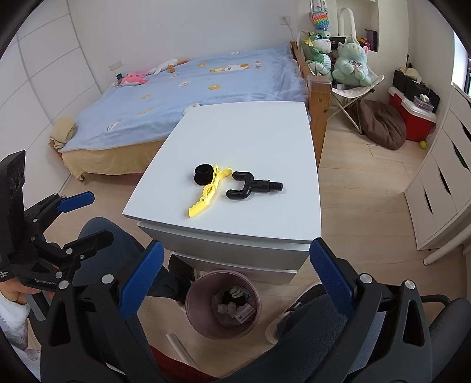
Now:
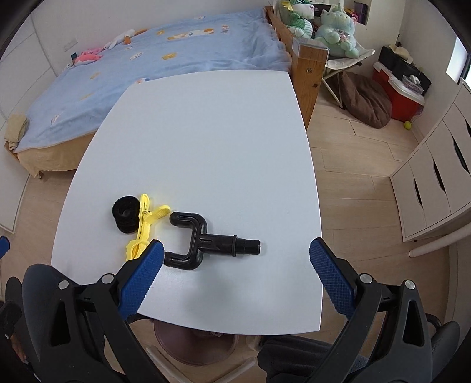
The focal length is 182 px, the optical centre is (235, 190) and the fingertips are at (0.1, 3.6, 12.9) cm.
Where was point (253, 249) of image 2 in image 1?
[278, 186]
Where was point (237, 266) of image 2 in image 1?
[269, 198]
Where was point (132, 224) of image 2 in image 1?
[208, 178]
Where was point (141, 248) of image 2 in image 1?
[213, 189]
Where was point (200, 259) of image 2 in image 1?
[249, 193]
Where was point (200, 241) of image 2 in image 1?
[250, 183]
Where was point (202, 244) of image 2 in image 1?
[251, 184]
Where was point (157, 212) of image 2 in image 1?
[225, 171]
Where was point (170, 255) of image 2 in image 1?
[231, 191]
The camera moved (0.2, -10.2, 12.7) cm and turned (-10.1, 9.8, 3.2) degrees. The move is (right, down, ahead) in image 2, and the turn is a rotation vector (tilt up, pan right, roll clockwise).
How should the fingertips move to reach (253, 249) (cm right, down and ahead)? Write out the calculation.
Same point in image 1: (278, 186)
Lens distortion: small
With the camera's turn undone = (278, 186) rotated by (10.1, -9.8, -3.2) degrees = (245, 152)
Parallax in y = 152 - 249 = -97 px
Pixels from centre = 152 - 190 = -38 px
Depth = (focal length × move down - pixels from centre × move ahead) / parallax = (182 × (-10.2) - (-38) × 12.7) / (-97) = (-1856.4 - (-482.6)) / (-97) = -1373.8 / (-97) = 14.2 cm
Right of the camera = (x - centre x) × depth / focal length = (253 - 235) × 14.2 / 182 = 1.4 cm
Down from the camera = (y - centre y) × depth / focal length = (249 - 190) × 14.2 / 182 = 4.6 cm
Offset = (right, down, depth) - fingertips = (1.4, 4.6, 14.2) - (0.1, 3.6, 12.9) = (1.3, 1.0, 1.3) cm
Between the fingers? maybe
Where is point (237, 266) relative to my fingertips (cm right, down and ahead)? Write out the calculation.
Same point in image 1: (269, 198)
Lens distortion: small
With the camera's turn undone = (269, 198) rotated by (10.1, -9.8, -3.2) degrees = (237, 165)
Parallax in y = 165 - 266 = -101 px
Pixels from centre = 165 - 190 = -25 px
Depth = (focal length × move down - pixels from centre × move ahead) / parallax = (182 × (-10.2) - (-25) × 12.7) / (-101) = (-1856.4 - (-317.5)) / (-101) = -1538.9 / (-101) = 15.2 cm
Right of the camera ≈ 0.2 cm
Down from the camera ≈ 6.7 cm
Offset = (right, down, depth) - fingertips = (0.2, 6.7, 15.2) - (0.1, 3.6, 12.9) = (0.1, 3.1, 2.3) cm
Between the fingers? no
